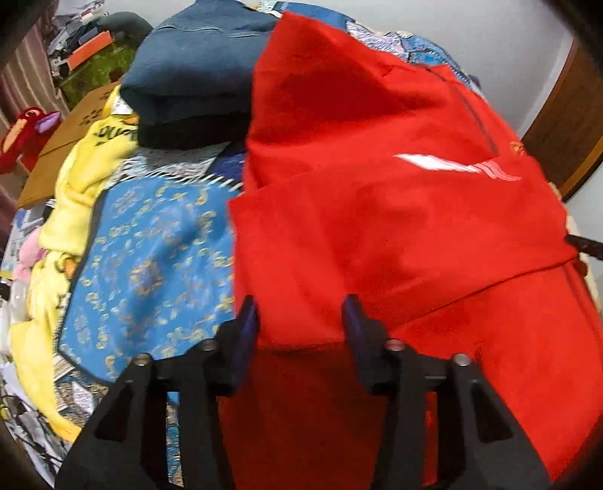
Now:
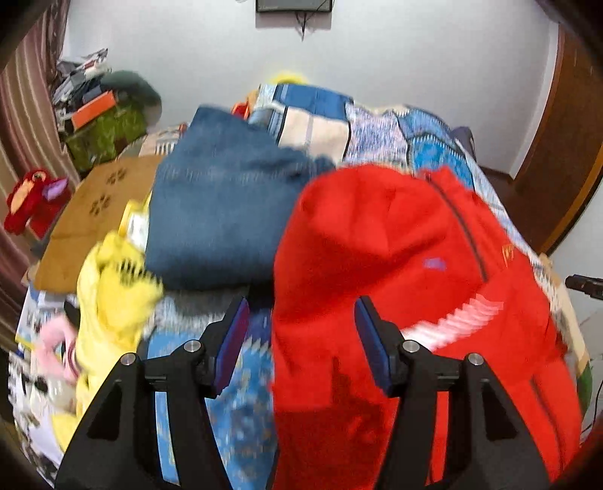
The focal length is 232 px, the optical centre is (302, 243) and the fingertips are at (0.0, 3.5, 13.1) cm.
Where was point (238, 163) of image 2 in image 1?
[231, 26]
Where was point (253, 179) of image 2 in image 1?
[244, 34]
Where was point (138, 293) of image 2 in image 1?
[109, 148]
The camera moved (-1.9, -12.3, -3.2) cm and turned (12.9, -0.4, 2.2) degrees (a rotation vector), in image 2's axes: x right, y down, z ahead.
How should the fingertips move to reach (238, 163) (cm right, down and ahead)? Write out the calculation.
In image 1: (231, 26)
Lens distortion: too large to triangulate
Depth by eye ≈ 27.4 cm
Right of the camera ≈ -8.1 cm
Down from the camera ≈ -10.1 cm
From the fingertips = (right, down, depth) - fingertips = (-8.1, -10.1, 27.4) - (0.0, 3.5, 13.1) = (-8.1, -13.6, 14.3) cm
Between the fingers? no
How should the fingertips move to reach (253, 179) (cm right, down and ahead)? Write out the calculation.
In image 1: (244, 34)
Lens distortion: too large to triangulate
Depth by eye ≈ 27.0 cm
Right of the camera ≈ -6.0 cm
Down from the camera ≈ -7.7 cm
From the fingertips = (right, down, depth) - fingertips = (-6.0, -7.7, 27.0) - (0.0, 3.5, 13.1) = (-6.0, -11.2, 13.9) cm
Between the fingers? no
